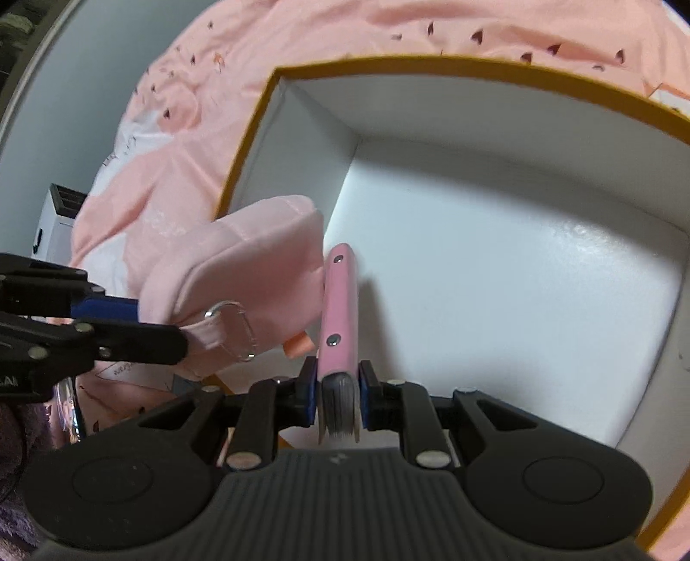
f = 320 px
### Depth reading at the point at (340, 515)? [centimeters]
It's roughly 4.2 cm from the lens.

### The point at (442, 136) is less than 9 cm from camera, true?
No.

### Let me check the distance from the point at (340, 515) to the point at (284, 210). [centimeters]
Roughly 14.0 cm in a straight line.

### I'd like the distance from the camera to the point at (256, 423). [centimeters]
Close to 6.8 cm.

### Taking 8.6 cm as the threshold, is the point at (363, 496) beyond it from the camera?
No.

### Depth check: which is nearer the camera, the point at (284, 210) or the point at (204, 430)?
The point at (204, 430) is closest.

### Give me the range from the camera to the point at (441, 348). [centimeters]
21.7 cm.

